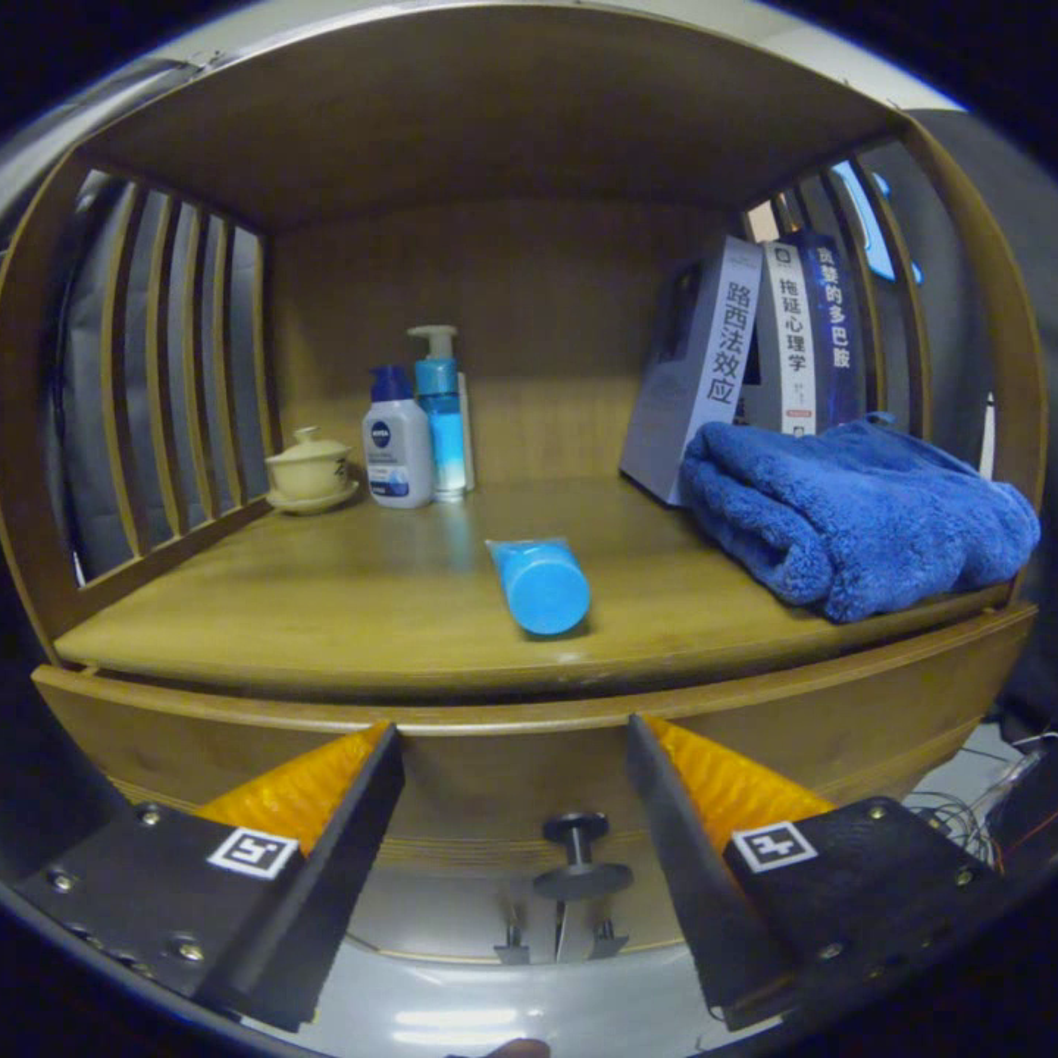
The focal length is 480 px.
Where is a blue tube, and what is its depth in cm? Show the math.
Pixel: (540, 585)
Endpoints: (504, 595), (581, 572)
Apparent size = sqrt((581 - 504)^2 + (595 - 572)^2) = 80 px
Real size: about 2.9 cm
Distance = focal length * real size / apparent size = 480 * 2.9 / 80 = 17.4 cm
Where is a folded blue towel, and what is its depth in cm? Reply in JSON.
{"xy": [855, 515], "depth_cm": 15.1}
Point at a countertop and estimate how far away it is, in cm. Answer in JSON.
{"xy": [334, 603], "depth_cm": 21.9}
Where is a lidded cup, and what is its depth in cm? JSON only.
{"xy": [309, 470], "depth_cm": 38.3}
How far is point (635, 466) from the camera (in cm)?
42.8
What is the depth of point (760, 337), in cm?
30.1
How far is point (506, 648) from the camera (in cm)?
17.4
